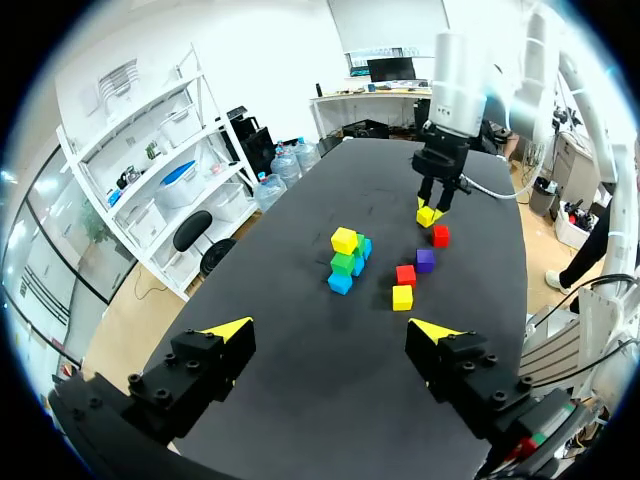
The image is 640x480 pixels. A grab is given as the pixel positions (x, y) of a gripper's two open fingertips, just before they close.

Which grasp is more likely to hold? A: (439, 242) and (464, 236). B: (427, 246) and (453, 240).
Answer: B

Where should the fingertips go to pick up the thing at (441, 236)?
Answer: [[427, 239], [451, 239]]

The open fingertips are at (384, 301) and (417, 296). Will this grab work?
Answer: Yes

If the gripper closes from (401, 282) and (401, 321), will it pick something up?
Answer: Yes

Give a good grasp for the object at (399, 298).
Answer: [[386, 301], [416, 300]]

